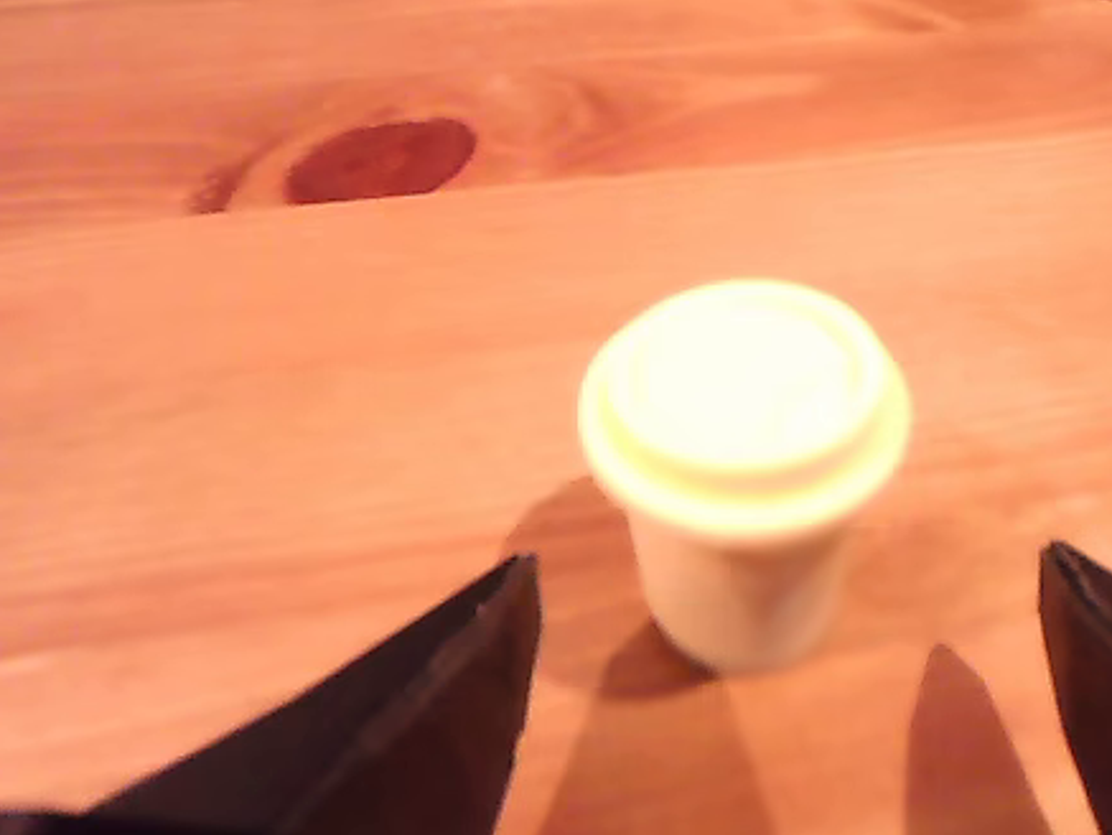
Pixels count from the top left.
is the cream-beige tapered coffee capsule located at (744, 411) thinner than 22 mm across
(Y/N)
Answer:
N.
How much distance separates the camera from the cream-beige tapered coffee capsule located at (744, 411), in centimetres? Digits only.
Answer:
11.9
